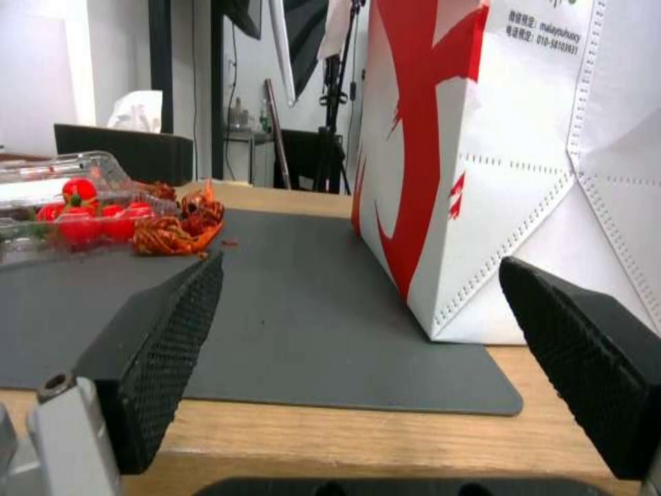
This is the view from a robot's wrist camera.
With point column 40, row 352 set to zero depth, point column 297, row 169 sits at 257.7 cm.
Measured point to point, point column 401, row 285 and point column 527, row 140 are 11.8 cm apart.
The difference in camera distance, point column 316, row 146 minus point column 401, row 285, is 243.5 cm.
Looking through the camera, point column 527, row 140 is about 21.4 cm away.
Of point column 359, row 316 and point column 233, row 364, the shallower in depth is point column 233, row 364.
Measured point to point, point column 297, row 169 and point column 233, row 364 are 264.3 cm apart.
